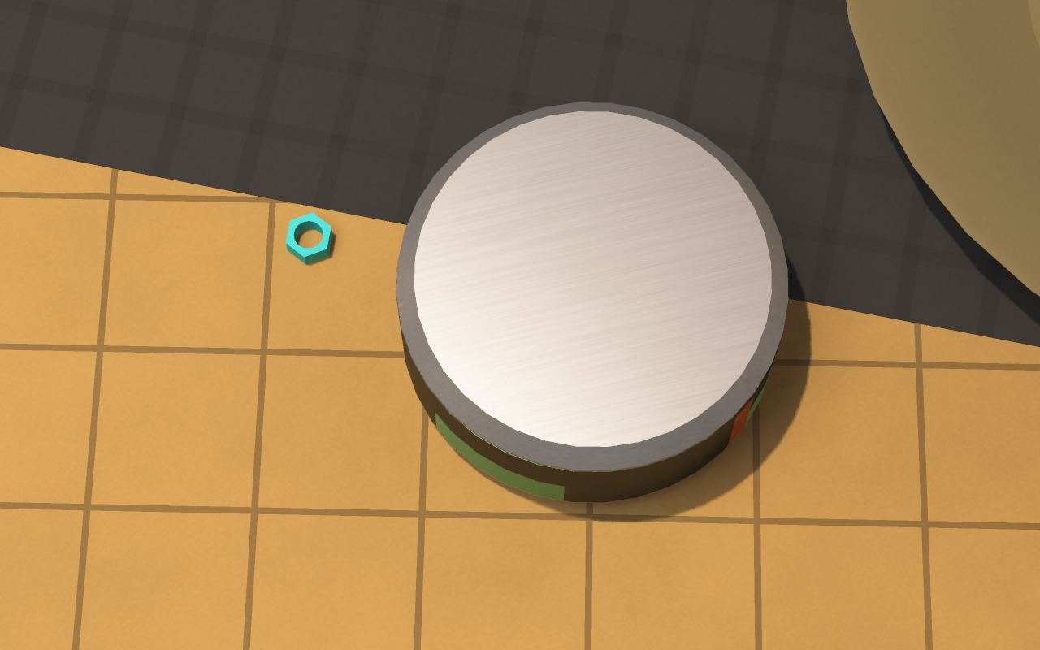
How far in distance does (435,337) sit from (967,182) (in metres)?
0.126

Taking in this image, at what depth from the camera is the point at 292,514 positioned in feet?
1.751

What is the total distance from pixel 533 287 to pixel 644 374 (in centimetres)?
3.1

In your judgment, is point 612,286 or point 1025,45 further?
point 1025,45

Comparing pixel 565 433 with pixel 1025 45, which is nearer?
pixel 565 433

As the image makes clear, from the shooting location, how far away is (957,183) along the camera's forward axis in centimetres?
53.7

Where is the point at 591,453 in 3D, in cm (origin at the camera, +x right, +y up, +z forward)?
(1.5, -2.7, 50.3)

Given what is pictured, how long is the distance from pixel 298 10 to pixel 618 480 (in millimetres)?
145

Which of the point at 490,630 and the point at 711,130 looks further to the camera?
the point at 711,130

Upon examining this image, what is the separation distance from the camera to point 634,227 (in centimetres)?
51.9

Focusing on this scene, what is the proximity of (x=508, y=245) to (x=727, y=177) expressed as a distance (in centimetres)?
5.0

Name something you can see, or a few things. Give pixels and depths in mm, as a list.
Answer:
- nut (302, 226): 553 mm

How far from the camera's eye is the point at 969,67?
557mm

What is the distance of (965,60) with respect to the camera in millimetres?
557

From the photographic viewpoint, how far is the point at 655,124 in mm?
527

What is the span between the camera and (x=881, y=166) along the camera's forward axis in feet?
1.842

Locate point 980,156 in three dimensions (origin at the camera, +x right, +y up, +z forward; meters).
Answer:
(0.105, 0.038, 0.544)

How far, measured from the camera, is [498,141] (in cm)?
52.5
